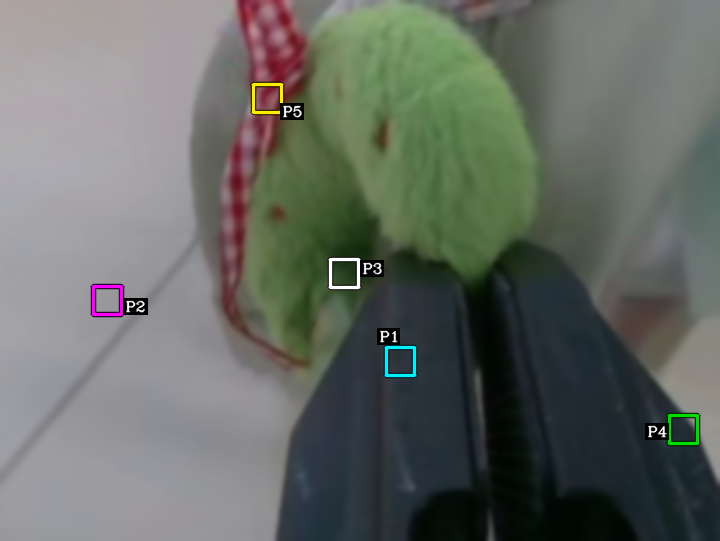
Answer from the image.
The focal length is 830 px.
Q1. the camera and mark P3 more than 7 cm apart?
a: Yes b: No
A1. a: Yes

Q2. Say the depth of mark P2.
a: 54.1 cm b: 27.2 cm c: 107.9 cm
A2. b: 27.2 cm

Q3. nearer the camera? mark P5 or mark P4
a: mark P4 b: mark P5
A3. a: mark P4

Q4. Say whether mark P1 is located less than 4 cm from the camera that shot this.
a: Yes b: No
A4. b: No

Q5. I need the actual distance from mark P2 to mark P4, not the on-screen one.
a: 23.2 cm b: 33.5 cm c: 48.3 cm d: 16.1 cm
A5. a: 23.2 cm

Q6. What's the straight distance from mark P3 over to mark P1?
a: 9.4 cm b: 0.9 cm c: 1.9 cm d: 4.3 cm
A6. d: 4.3 cm

